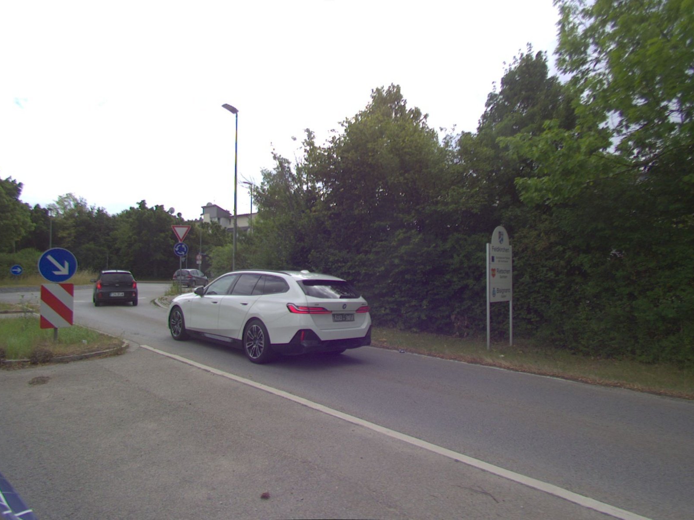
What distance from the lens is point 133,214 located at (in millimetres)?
52380

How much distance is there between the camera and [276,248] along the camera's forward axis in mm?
14110

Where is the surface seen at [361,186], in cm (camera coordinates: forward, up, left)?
(1190, 195, -38)

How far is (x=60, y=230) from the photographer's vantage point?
52.3m

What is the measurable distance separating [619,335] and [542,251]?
229cm

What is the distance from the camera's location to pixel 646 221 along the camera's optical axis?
8.26 m

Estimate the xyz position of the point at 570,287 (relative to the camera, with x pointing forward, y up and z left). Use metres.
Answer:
(9.65, -0.58, -4.88)

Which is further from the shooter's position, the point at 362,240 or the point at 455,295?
the point at 362,240

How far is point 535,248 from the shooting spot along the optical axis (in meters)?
9.98

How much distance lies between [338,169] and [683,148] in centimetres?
716

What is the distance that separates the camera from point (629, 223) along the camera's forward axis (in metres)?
8.31

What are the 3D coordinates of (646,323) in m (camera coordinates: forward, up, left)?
(8.21, -1.14, -5.54)

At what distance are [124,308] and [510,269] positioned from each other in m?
12.7

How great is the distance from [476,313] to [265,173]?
34.9 feet

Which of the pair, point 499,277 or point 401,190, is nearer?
point 499,277

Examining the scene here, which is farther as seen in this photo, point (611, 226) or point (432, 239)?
point (432, 239)

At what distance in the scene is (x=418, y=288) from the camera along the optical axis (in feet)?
36.7

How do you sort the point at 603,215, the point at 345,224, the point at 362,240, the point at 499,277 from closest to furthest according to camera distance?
the point at 603,215, the point at 499,277, the point at 345,224, the point at 362,240

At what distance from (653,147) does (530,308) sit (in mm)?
3917

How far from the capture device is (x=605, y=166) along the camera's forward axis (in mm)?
7803

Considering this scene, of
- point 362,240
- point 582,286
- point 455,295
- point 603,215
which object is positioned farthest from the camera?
point 362,240

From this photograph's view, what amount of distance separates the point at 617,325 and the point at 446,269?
3.85 meters

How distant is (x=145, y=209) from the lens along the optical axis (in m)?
50.1
